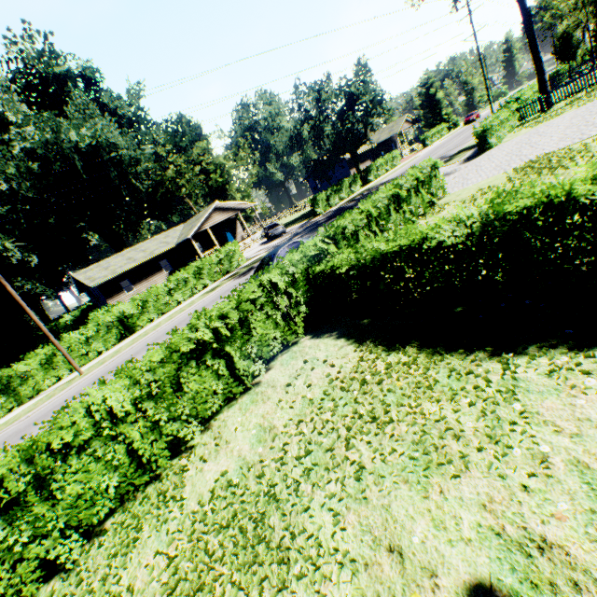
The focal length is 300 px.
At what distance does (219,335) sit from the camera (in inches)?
264

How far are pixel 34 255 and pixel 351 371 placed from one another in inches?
1948

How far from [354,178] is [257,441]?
1506 inches

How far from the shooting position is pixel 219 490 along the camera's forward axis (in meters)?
4.83

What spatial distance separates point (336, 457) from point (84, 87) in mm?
72915

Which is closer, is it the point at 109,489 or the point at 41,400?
the point at 109,489

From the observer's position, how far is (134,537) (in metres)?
4.74

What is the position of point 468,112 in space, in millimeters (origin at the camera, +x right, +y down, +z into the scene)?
(44164, -48277, 77438)

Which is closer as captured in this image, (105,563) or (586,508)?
(586,508)

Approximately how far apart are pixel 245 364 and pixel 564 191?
6533 millimetres

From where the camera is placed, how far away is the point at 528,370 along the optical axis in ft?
13.2

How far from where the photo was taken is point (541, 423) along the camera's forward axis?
11.0 feet

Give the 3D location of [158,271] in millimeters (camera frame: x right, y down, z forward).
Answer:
(-17108, -3240, 36375)

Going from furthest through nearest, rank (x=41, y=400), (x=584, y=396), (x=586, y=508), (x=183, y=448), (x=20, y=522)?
(x=41, y=400) → (x=183, y=448) → (x=20, y=522) → (x=584, y=396) → (x=586, y=508)

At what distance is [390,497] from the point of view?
350 centimetres

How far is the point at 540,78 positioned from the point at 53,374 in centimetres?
4161

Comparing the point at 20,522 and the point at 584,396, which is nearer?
the point at 584,396

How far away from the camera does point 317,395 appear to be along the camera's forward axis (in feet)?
19.0

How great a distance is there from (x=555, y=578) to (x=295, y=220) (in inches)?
1707

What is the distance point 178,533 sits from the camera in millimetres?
4414

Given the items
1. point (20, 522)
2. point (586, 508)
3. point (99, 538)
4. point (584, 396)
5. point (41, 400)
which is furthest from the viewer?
point (41, 400)

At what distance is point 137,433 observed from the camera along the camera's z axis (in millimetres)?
5516

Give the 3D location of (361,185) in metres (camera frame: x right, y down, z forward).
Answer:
(8.89, -15.99, 42.12)
